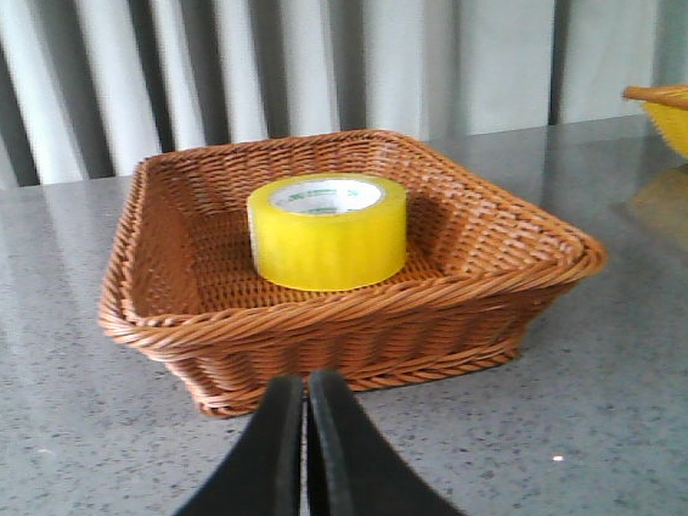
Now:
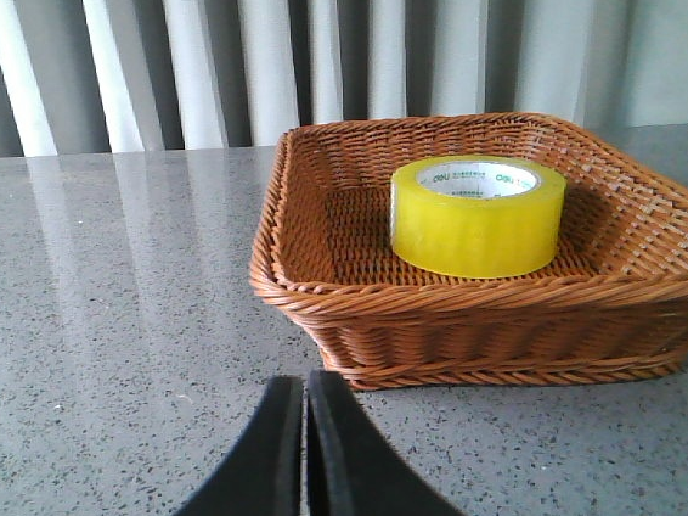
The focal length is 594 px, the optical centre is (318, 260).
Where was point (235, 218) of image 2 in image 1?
[97, 253]
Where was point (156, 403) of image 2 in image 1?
[14, 462]
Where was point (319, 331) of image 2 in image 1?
[176, 364]
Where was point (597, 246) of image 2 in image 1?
[440, 249]
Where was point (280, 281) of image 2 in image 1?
[129, 318]
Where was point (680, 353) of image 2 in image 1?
[514, 340]
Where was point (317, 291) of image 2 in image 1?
[168, 324]
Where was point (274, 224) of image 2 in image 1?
[125, 259]
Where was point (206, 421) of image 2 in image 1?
[70, 473]
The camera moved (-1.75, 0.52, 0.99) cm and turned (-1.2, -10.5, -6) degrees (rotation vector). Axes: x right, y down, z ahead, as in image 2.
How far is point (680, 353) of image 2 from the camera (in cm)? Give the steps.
Same point in image 1: (514, 340)
Lens distortion: small
Corrected for the turn = (514, 340) rotated by (1.2, 10.5, 6) degrees = (633, 361)
Parallax in x = 633 - 680 = -47 px
Pixels from centre = 633 - 318 = 315 px
Depth = (focal length * move right - pixels from centre * move ahead) / parallax = (594 * (-1.75) - 315 * 0.99) / (-47) = (-1039.5 - 311.85) / (-47) = -1351.35 / (-47) = 28.8 cm
